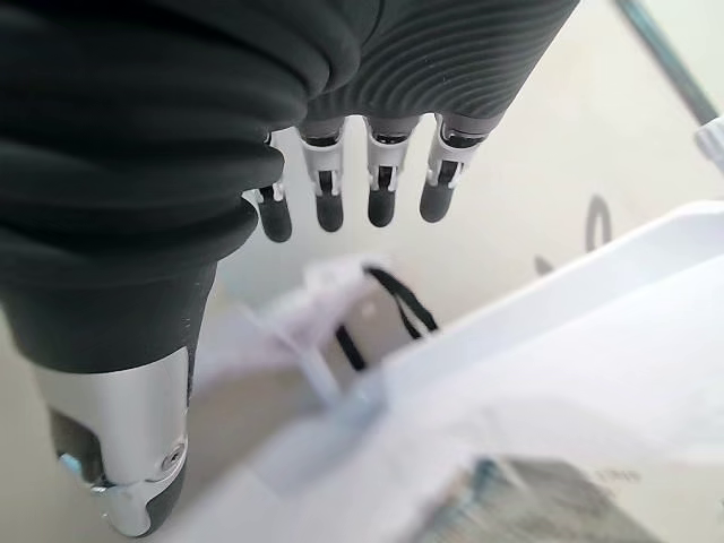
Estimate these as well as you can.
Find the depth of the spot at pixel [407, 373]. 419 mm.
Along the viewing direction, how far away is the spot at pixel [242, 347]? 325 mm.
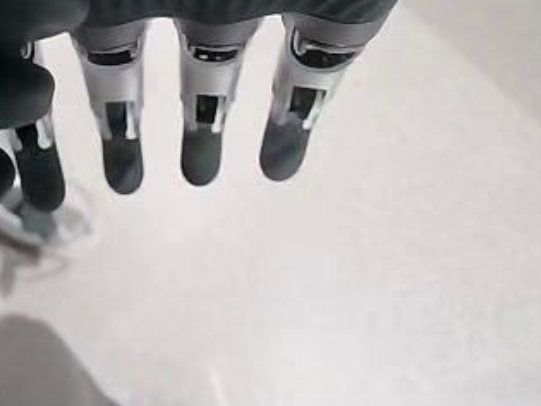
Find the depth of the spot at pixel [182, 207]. 659 mm.
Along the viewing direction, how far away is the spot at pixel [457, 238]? 648 mm.
